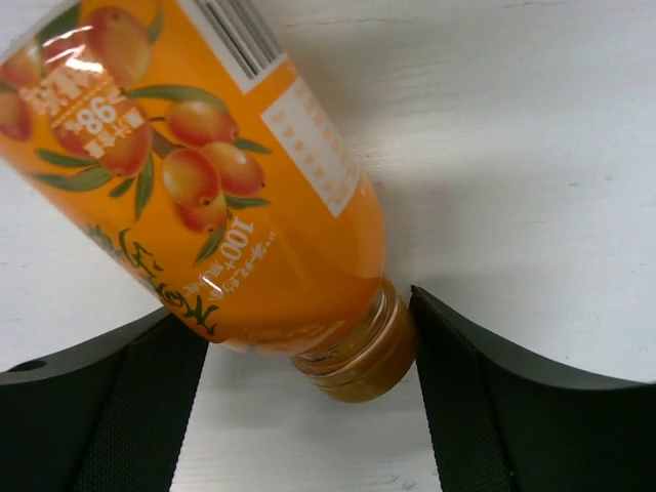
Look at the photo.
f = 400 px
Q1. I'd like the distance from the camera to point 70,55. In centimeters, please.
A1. 7.3 cm.

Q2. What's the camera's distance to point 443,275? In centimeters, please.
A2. 14.7 cm.

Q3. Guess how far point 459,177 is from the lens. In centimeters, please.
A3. 13.6 cm.

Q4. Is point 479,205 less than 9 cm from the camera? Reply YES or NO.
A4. NO.

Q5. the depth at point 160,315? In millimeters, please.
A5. 112 mm.

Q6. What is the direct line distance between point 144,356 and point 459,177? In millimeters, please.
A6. 109 mm.

